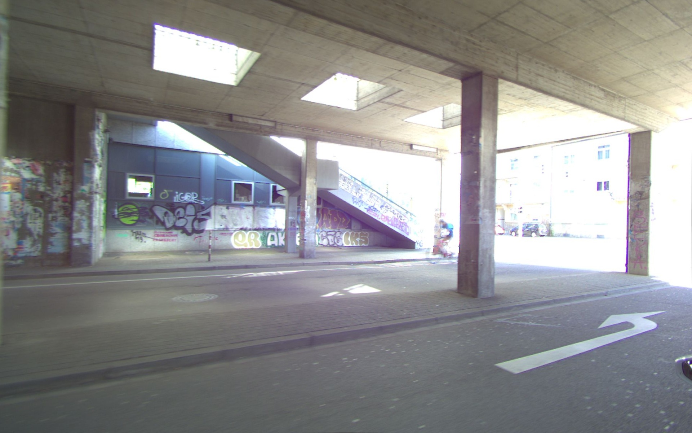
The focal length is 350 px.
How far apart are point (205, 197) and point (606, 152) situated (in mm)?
43105

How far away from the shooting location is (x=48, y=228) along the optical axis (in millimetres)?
9951

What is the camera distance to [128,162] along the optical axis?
45.3 ft

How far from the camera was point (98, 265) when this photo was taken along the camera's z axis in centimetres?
983

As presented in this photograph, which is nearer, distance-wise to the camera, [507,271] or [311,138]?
[507,271]

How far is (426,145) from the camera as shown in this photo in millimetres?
16703

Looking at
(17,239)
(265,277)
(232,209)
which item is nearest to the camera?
(265,277)

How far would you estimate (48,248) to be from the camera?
995cm

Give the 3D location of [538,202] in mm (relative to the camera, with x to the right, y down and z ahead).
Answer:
(24771, -2103, 46377)

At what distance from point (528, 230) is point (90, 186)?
146 feet

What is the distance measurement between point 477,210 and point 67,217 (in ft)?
36.2

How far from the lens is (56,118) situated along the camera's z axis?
999cm

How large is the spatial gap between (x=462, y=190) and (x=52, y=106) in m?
11.2

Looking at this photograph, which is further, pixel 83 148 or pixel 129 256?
pixel 129 256

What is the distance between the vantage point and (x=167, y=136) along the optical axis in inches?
569

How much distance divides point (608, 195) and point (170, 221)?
4294cm

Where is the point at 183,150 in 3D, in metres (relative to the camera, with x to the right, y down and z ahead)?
(-6.86, -2.75, 14.77)

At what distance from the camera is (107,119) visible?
1340 centimetres

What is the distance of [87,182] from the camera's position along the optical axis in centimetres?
1022

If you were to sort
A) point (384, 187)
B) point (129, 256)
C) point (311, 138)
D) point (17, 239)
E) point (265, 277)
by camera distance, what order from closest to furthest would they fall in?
point (265, 277)
point (17, 239)
point (129, 256)
point (311, 138)
point (384, 187)

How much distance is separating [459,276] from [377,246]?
35.5ft

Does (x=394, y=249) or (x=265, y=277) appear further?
(x=394, y=249)

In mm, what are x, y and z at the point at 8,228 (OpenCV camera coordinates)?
(-9143, 252, 9542)
